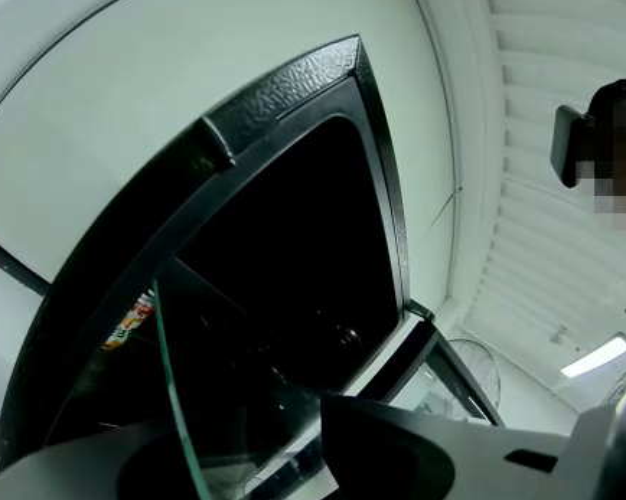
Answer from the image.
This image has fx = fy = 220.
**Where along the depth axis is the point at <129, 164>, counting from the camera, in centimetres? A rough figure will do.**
39 cm.

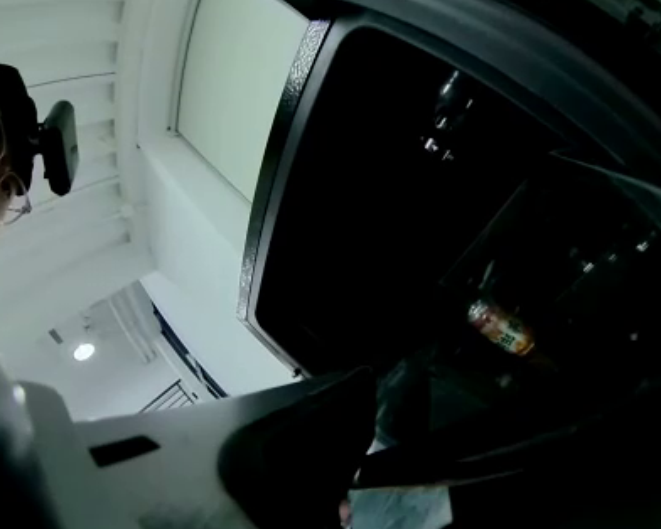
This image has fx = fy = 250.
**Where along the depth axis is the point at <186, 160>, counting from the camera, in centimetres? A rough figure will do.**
130 cm.

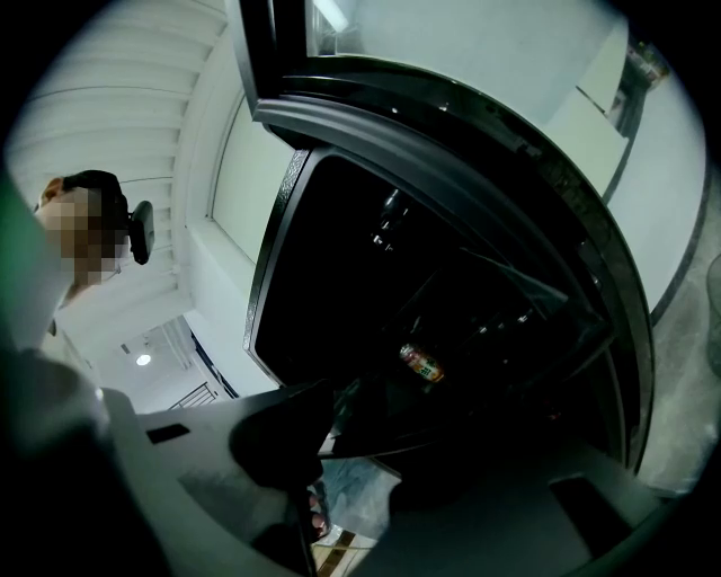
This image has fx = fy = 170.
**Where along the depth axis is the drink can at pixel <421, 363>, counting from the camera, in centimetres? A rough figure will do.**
36 cm.

